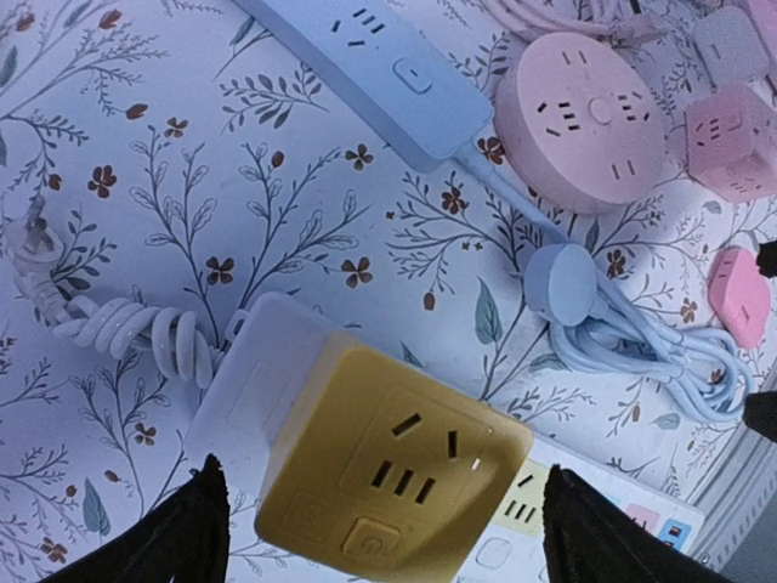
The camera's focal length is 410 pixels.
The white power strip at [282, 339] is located 75 mm from the end effector's fingertips.
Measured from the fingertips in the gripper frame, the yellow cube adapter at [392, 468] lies 2 mm to the right, 5 mm up and 5 mm forward.
